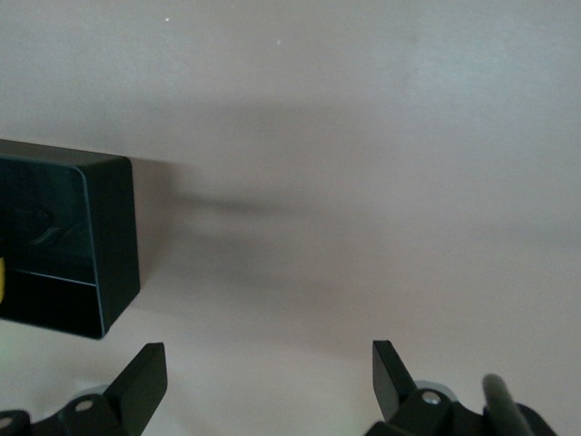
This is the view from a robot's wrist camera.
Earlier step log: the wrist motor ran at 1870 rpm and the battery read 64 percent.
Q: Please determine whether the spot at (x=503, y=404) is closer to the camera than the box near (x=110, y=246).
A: Yes.
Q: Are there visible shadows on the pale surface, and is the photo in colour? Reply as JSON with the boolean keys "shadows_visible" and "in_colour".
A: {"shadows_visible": true, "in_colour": true}
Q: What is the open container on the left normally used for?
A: It is normally used for holding or storing small items.
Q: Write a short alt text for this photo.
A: A dark open box sits at the left on a plain pale surface, with two black gripper fingers at the bottom.
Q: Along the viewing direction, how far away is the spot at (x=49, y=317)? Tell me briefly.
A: In this image, the depth of the spot at (x=49, y=317) is roughly 0.49m.
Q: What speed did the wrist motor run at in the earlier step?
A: The wrist motor ran at 1870 rpm.
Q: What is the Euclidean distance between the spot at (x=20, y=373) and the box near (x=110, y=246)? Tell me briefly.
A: The estimated distance from the box near (x=110, y=246) to the spot at (x=20, y=373) is 0.48m.
